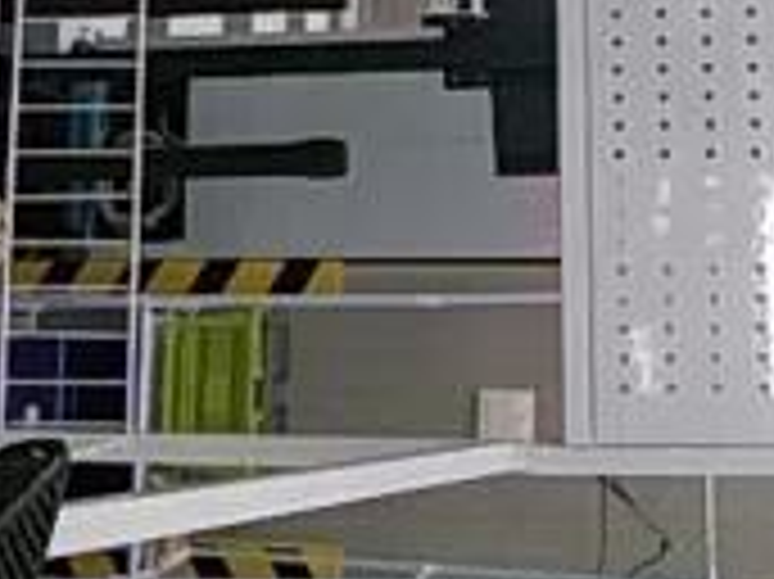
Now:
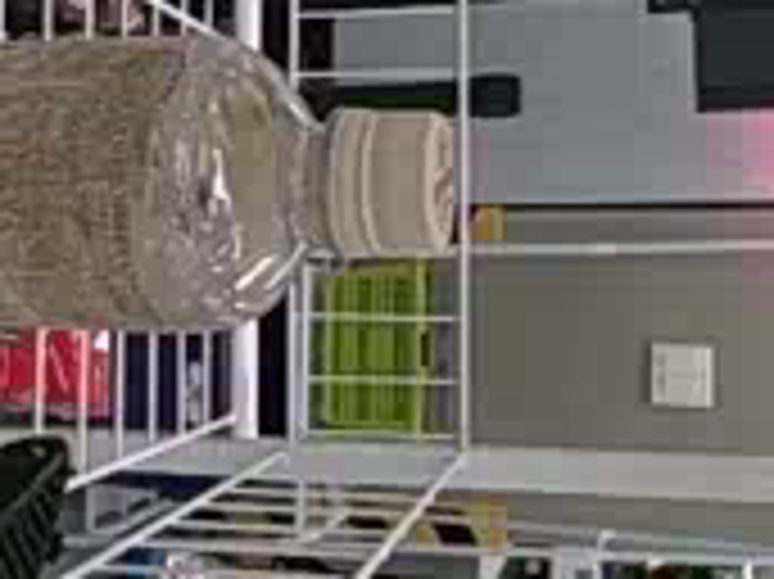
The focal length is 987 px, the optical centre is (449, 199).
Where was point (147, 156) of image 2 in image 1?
out of view
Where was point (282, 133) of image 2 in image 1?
out of view
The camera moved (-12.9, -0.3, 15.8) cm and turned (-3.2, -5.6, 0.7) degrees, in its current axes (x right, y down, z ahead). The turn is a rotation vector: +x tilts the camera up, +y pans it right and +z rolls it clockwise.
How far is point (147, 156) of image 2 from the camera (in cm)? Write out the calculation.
Same point in image 1: out of view, so can't triangulate
Estimated depth ≈ 18.8 cm
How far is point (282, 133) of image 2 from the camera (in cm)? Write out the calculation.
Same point in image 1: out of view, so can't triangulate
Estimated depth ≈ 20.3 cm
